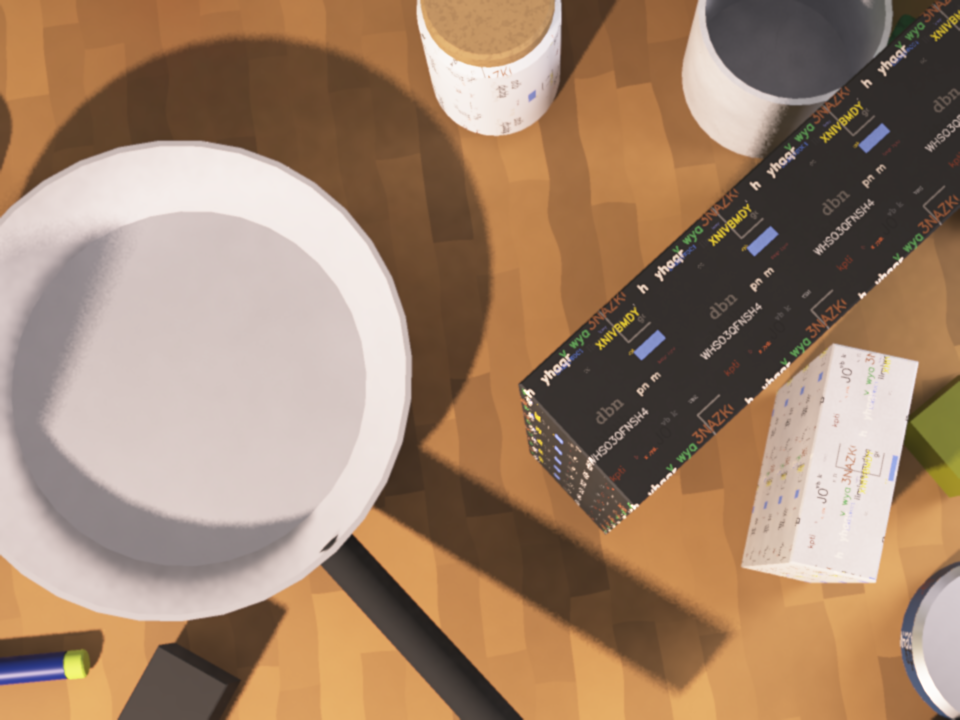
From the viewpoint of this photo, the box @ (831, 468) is 66.5 cm away.
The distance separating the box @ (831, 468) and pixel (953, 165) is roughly 15.7 cm.
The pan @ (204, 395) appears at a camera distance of 85.0 cm.
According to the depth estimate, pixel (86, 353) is 85.5 cm from the camera.
